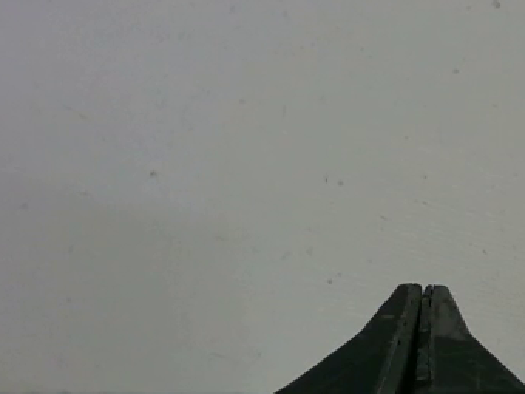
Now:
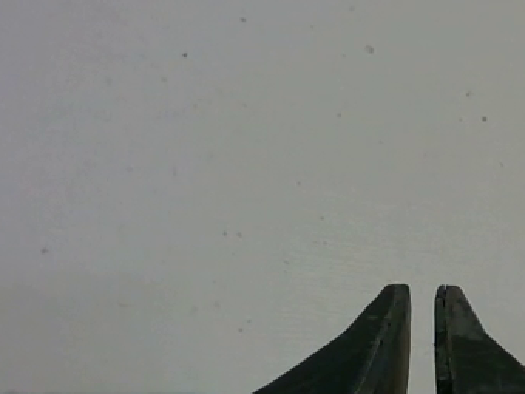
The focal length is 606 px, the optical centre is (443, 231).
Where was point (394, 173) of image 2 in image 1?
[505, 140]
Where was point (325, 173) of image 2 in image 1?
[434, 131]
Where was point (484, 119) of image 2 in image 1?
out of view
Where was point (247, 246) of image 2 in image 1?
[347, 196]
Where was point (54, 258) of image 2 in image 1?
[160, 183]
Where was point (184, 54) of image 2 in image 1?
out of view
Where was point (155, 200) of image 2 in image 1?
[262, 136]
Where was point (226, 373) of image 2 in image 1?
[310, 324]
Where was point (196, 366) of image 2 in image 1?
[283, 313]
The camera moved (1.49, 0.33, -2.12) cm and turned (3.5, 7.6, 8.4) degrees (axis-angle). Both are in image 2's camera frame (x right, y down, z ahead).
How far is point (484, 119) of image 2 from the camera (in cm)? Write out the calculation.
Same point in image 1: out of view, so can't triangulate
Estimated depth ≈ 48.3 cm
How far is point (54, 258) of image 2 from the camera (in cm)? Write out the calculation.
Same point in image 1: (160, 183)
Lens distortion: too large to triangulate
Estimated depth ≈ 28.4 cm
